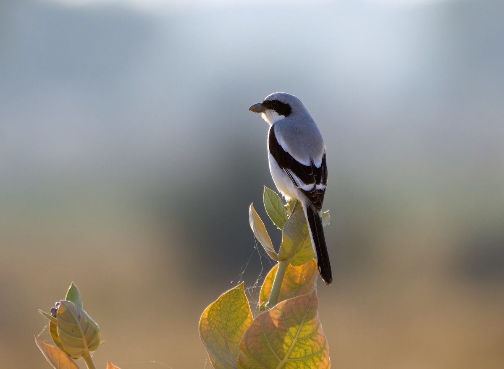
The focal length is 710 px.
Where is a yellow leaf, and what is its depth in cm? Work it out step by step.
Location: (76, 330)
Opposite edges: (62, 300), (88, 353)
Apparent span = sqrt((88 - 62)^2 + (353 - 300)^2) = 59 px
Actual span ≈ 6.4 cm
Depth = focal length * actual span / apparent span = 710 * 6.4 / 59 = 77.0 cm
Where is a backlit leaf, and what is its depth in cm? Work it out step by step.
Location: (294, 236)
Opposite edges: (289, 261), (300, 206)
Apparent span = sqrt((300 - 289)^2 + (261 - 206)^2) = 56 px
Actual span ≈ 6.5 cm
Depth = focal length * actual span / apparent span = 710 * 6.5 / 56 = 82.4 cm
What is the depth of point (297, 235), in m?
0.83
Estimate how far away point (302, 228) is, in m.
0.84
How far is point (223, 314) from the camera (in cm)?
81.2
